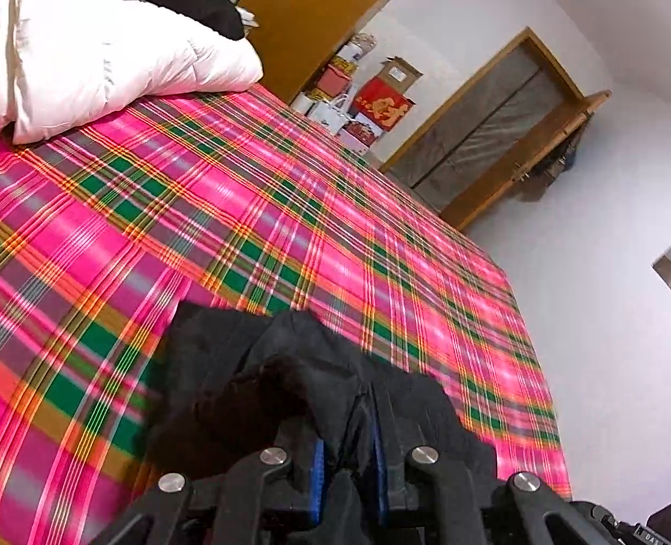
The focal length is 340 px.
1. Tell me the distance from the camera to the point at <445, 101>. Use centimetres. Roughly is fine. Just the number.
247
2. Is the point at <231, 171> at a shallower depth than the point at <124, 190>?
nope
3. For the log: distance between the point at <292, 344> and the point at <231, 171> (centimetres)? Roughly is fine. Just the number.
45
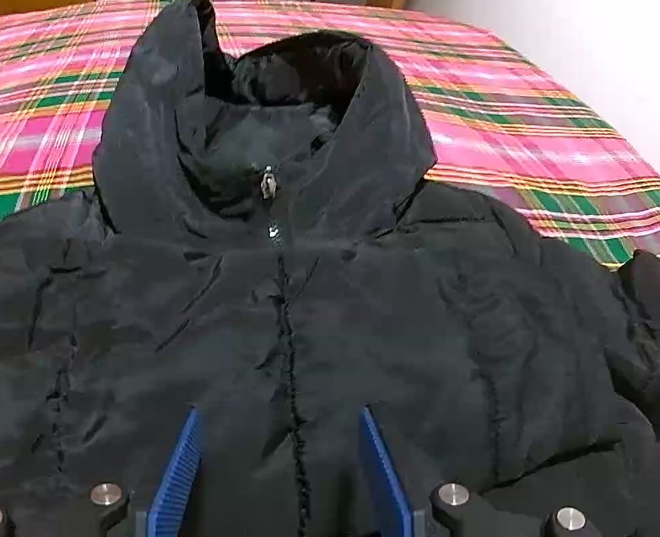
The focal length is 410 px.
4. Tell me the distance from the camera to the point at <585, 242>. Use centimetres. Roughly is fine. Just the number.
40
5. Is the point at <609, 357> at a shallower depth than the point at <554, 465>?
nope
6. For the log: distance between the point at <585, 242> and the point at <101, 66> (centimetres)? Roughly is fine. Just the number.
65
